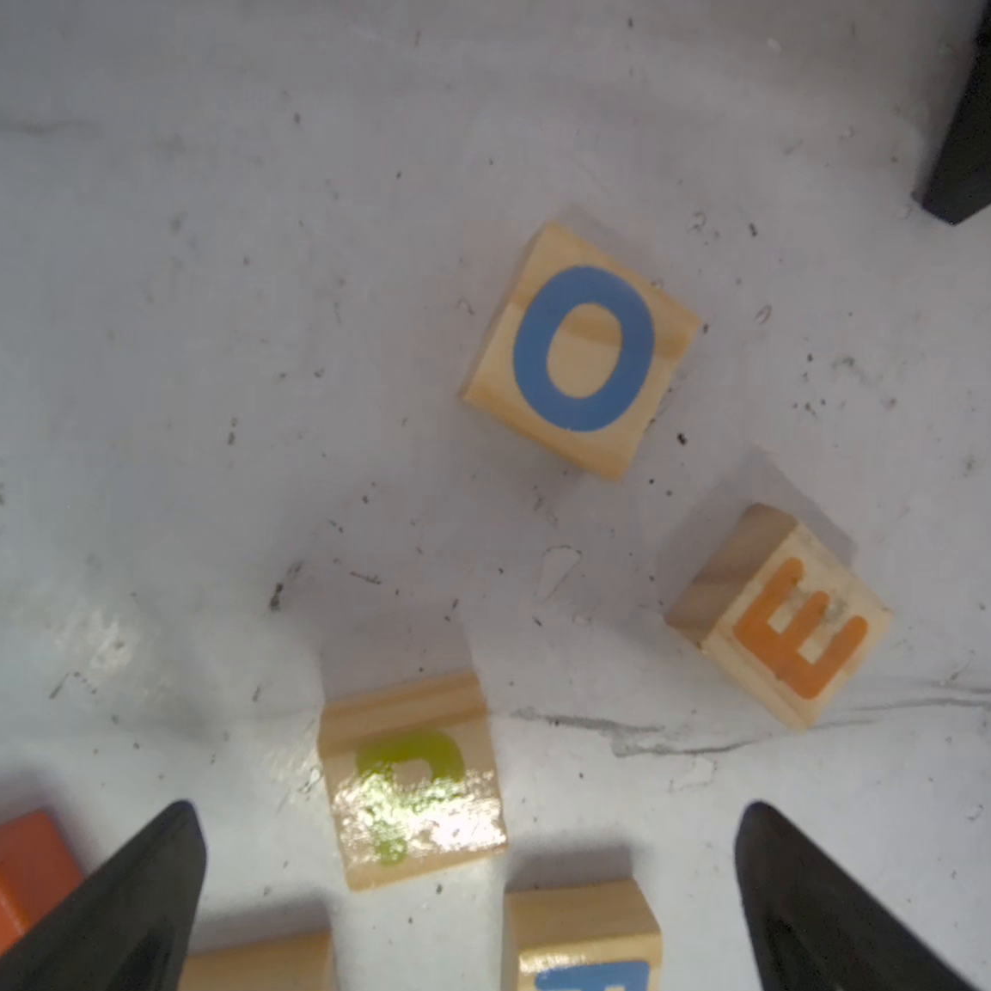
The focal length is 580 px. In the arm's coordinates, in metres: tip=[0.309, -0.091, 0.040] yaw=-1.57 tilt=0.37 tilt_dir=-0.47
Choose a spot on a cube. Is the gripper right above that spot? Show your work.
Cube: at (407, 757)
Spot straight below the gripper: (468, 796)
Error right in the picture ~ -0.011 m
Error up in the picture ~ 0.008 m
Picture right, in the arm's axes = (cos(yaw), sin(yaw)) = (cos(-1.57), sin(-1.57)) = (0.001, -1.000)
Picture up, in the arm's axes = (-sin(yaw), cos(yaw)) = (1.000, 0.001)
Move = error right * picture right + error up * picture up = -0.011 * (0.001, -1.000) + 0.008 * (1.000, 0.001) = (0.008, 0.011) m
Target = tip + move = (0.309, -0.091) + (0.008, 0.011) = (0.317, -0.080) m
Distance to move = sqrt(0.008**2 + 0.011**2) = 0.014 m
Lined up (within 0.02 m)? 0.014 < 0.02, so yes
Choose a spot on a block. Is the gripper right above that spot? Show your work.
Block: at (590, 334)
Spot straight below the gripper: (468, 796)
Error right in the picture ~ 0.020 m
Error up in the picture ~ 0.076 m
Picture right, in the arm's axes = (cos(yaw), sin(yaw)) = (cos(-1.57), sin(-1.57)) = (0.001, -1.000)
Picture up, in the arm's axes = (-sin(yaw), cos(yaw)) = (1.000, 0.001)
Move = error right * picture right + error up * picture up = 0.020 * (0.001, -1.000) + 0.076 * (1.000, 0.001) = (0.076, -0.020) m
Target = tip + move = (0.309, -0.091) + (0.076, -0.020) = (0.385, -0.111) m
Distance to move = sqrt(0.076**2 + (-0.020)**2) = 0.079 m
Lined up (within 0.02 m)? 0.079 >= 0.02, so no
